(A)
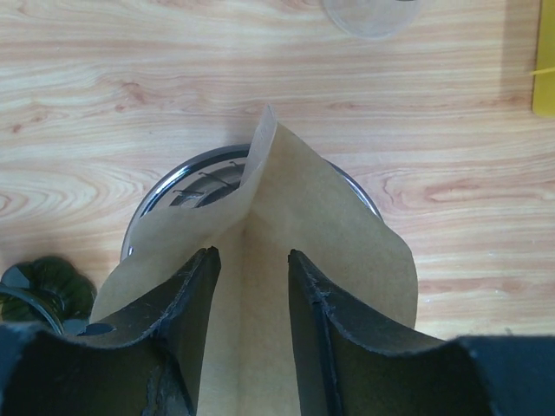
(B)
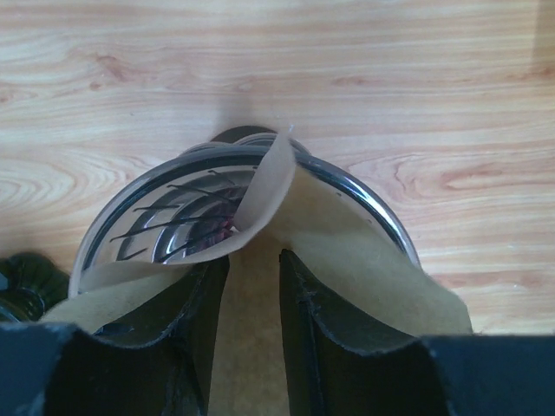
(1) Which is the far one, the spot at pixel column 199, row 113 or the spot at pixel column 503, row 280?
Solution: spot at pixel column 503, row 280
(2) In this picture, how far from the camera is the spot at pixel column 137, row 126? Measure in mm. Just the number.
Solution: 291
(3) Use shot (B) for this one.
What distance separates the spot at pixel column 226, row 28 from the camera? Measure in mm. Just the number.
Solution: 275
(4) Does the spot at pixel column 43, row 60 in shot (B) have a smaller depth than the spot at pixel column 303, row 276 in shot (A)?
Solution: no
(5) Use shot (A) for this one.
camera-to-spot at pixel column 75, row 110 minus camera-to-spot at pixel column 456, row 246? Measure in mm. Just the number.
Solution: -51
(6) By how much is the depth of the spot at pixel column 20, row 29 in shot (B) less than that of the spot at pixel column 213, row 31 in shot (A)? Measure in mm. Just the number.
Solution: 50
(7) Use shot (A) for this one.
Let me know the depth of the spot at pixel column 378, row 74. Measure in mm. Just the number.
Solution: 331
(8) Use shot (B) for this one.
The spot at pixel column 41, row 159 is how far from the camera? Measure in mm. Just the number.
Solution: 293
